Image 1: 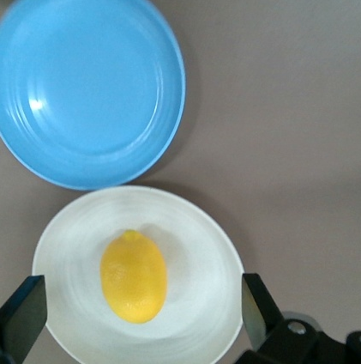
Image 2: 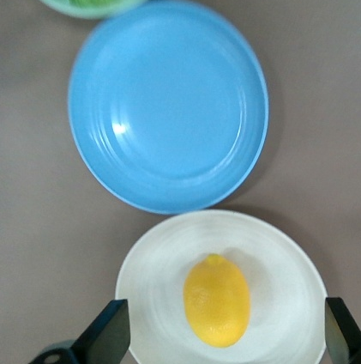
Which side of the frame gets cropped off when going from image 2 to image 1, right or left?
left

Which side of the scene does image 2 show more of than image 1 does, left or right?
left

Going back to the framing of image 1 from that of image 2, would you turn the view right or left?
right

